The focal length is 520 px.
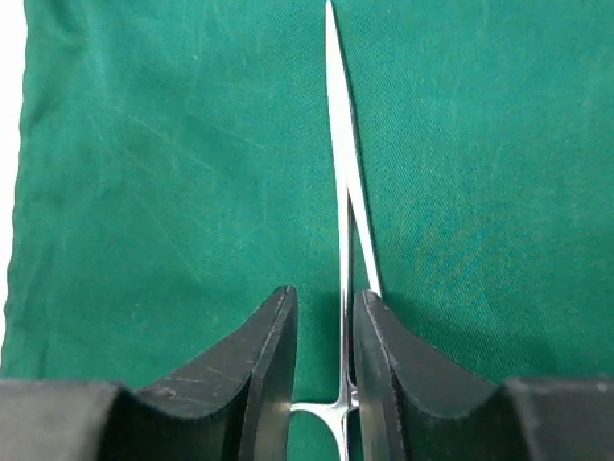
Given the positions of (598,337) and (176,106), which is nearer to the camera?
(598,337)

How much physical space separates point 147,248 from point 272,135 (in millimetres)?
70

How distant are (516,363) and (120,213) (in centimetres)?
16.1

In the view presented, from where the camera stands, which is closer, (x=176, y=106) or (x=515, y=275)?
(x=515, y=275)

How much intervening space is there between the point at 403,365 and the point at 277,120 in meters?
0.112

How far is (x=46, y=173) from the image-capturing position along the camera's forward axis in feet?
0.809

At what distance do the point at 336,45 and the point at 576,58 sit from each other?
7.2 cm

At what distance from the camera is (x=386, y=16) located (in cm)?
15.9

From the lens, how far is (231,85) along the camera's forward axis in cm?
19.0

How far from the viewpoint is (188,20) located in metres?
0.205

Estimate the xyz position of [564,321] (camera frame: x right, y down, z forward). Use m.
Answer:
(0.064, 0.022, 0.125)

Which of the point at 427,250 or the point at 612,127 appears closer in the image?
the point at 612,127

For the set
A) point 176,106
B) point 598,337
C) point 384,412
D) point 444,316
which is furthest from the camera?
point 176,106

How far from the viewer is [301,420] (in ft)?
0.531

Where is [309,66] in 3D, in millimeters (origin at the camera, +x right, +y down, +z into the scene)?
(1, -55, 173)

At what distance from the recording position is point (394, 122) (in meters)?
0.155

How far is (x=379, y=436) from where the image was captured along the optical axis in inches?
2.89

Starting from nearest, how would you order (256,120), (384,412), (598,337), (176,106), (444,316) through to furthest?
(384,412) < (598,337) < (444,316) < (256,120) < (176,106)

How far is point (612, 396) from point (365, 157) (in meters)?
0.132

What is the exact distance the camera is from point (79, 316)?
0.225 meters

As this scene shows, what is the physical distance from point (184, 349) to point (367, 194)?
9.0cm

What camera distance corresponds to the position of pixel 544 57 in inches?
5.24

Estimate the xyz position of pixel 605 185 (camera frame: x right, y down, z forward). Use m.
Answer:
(0.073, -0.011, 0.123)
